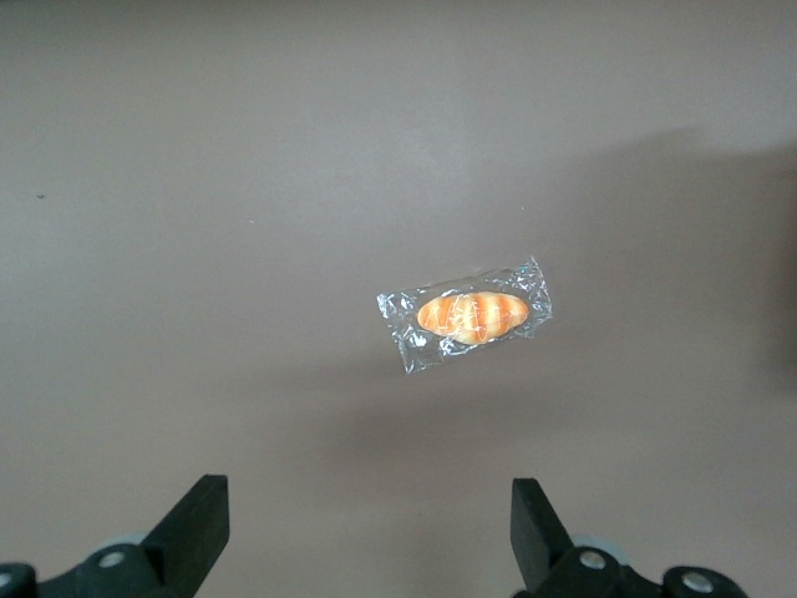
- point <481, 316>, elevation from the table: 23mm.
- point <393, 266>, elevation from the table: 0mm.
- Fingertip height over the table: 447mm.
